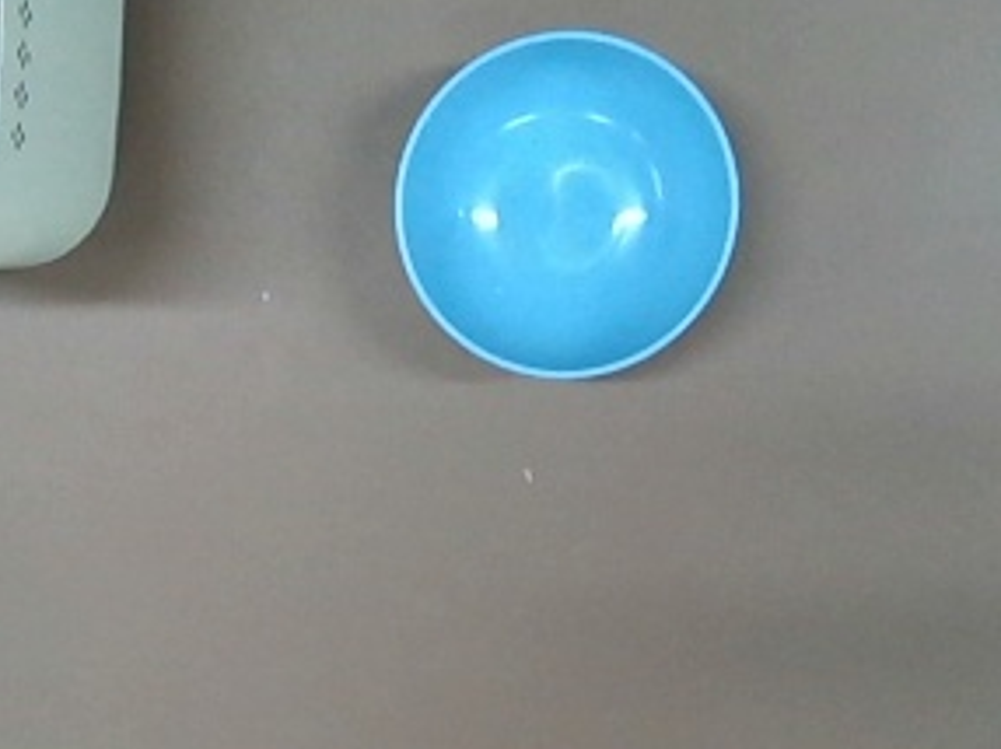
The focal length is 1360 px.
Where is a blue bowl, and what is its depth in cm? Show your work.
Location: (572, 173)
Edge pixels: (567, 33), (567, 376)
Apparent span = 376 − 33 = 343 px
Actual span ≈ 13.6 cm
Distance = focal length × actual span / apparent span = 1360 × 13.6 / 343 = 53.9 cm
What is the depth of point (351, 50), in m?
0.582
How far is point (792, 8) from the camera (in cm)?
56.9
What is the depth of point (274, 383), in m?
0.605
